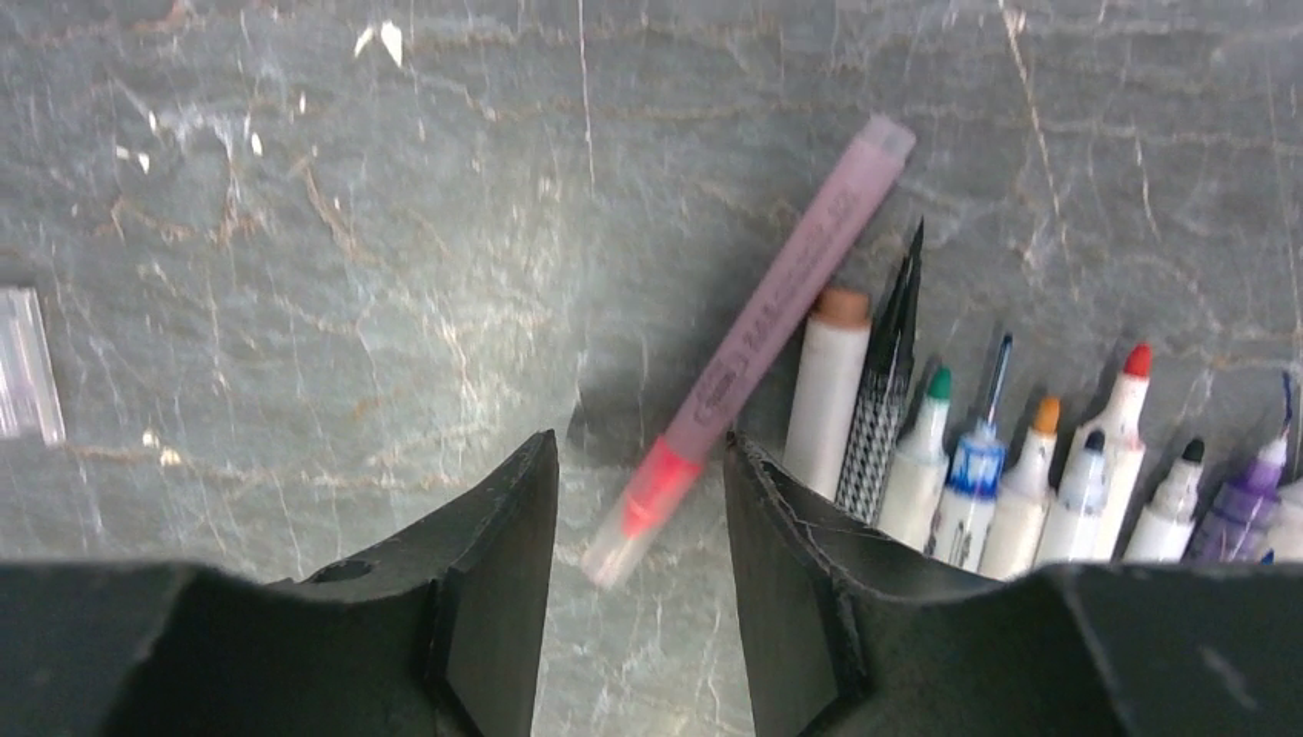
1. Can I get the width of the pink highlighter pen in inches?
0.4
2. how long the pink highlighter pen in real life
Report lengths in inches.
5.0
